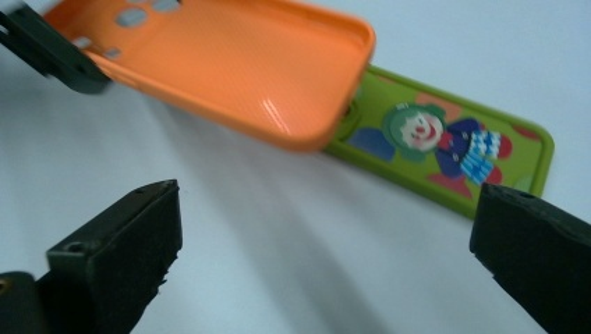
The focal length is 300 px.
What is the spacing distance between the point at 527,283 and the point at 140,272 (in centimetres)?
8.9

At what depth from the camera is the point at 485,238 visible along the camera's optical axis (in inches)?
3.21

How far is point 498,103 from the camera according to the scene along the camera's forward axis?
0.209 metres

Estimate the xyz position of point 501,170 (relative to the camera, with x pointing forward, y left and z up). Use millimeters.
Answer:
(176, -121, -1)

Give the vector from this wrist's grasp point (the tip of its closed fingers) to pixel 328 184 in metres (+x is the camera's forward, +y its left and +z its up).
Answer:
(0.080, -0.012, -0.002)

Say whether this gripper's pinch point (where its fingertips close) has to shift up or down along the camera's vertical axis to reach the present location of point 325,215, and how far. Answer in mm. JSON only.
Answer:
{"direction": "down", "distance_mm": 20}

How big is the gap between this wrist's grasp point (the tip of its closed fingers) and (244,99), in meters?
0.055

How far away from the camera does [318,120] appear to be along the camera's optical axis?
0.416 feet

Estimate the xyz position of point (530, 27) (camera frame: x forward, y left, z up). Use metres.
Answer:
(0.241, -0.189, 0.113)

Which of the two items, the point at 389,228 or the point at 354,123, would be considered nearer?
the point at 389,228

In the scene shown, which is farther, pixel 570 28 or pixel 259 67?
pixel 570 28

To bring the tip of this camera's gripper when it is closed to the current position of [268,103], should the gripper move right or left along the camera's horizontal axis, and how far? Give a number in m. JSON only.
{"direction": "left", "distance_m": 0.021}

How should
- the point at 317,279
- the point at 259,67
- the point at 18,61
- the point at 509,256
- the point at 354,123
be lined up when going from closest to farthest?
the point at 509,256 → the point at 259,67 → the point at 317,279 → the point at 354,123 → the point at 18,61

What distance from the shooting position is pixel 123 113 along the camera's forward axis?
237mm

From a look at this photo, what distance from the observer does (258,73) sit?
0.469 feet

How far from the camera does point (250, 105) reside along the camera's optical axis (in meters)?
0.134

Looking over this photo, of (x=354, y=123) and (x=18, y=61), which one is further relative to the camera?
(x=18, y=61)

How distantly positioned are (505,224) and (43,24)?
183 millimetres

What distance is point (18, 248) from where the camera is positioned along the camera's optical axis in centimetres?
19.2

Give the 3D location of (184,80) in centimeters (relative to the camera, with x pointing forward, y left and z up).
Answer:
(14.4, 5.2, 4.2)

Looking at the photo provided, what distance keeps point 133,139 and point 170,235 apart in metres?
0.174

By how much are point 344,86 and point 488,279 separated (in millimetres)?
127

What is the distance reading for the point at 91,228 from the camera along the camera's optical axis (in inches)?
2.38

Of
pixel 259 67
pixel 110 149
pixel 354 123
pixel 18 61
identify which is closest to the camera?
pixel 259 67

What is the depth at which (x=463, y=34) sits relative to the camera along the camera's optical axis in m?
0.244

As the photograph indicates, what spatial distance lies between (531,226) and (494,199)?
0.037 ft

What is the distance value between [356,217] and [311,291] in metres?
0.049
